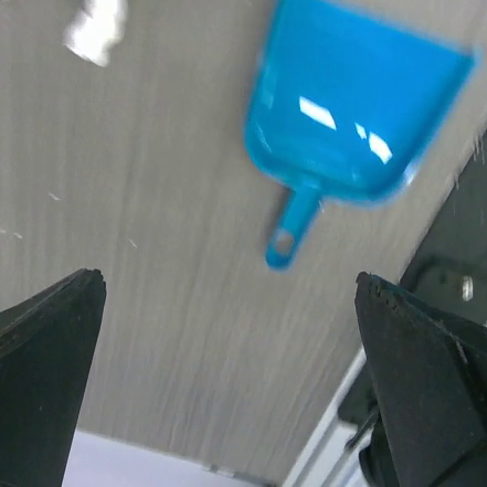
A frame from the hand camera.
1. Judging by the image, how wide do you think the handle is (centimeters)?
2.1 centimetres
2. What's the distance between the blue dustpan at x=355, y=92 and the handle at x=303, y=204 (centimeters)?
8.3 centimetres
